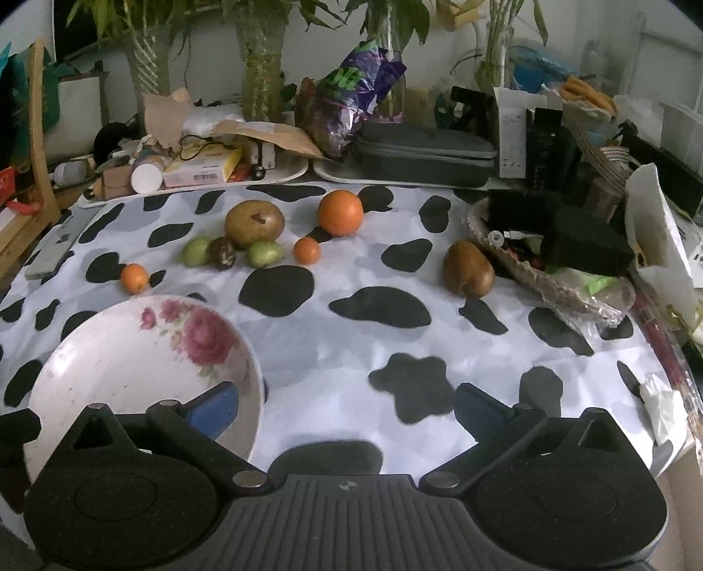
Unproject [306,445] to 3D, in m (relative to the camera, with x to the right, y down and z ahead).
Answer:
(-0.027, 0.089, 0.195)

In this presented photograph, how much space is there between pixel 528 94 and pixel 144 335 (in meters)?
0.618

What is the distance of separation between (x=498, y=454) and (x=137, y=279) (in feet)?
1.081

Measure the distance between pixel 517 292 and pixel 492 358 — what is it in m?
0.101

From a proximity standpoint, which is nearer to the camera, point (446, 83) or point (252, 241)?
point (252, 241)

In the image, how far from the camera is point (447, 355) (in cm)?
24.8

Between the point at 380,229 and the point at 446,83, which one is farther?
the point at 446,83

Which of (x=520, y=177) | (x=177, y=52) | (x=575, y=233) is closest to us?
(x=575, y=233)

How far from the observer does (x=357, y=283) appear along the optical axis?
0.309m

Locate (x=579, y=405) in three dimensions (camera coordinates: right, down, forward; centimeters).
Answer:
(19.1, 8.3, 21.4)

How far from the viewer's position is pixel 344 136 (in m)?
0.458

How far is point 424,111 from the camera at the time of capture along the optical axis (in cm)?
55.9

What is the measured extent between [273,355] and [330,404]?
0.061 m

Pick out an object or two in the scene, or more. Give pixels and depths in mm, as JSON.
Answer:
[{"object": "cow-print tablecloth", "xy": [352, 334], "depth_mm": 262}]

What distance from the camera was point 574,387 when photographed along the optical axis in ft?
0.743

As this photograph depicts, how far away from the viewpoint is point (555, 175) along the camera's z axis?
0.443 metres

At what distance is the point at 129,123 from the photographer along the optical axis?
0.679m

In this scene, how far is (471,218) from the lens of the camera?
1.197ft
